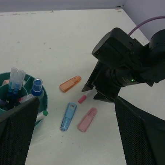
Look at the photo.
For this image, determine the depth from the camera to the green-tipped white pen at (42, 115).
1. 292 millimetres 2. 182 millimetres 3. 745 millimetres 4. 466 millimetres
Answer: 1
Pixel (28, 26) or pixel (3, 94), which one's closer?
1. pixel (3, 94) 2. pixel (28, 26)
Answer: 1
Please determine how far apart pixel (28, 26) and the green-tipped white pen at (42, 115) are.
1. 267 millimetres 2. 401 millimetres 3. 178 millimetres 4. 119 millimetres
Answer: 2
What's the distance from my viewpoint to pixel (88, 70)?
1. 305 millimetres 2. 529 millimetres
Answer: 2
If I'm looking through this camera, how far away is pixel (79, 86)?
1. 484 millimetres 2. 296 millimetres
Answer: 1
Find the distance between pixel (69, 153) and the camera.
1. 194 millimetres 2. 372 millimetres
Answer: 2
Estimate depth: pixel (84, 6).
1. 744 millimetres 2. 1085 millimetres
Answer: 1
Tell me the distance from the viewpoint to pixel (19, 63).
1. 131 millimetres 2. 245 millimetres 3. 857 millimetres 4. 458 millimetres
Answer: 4
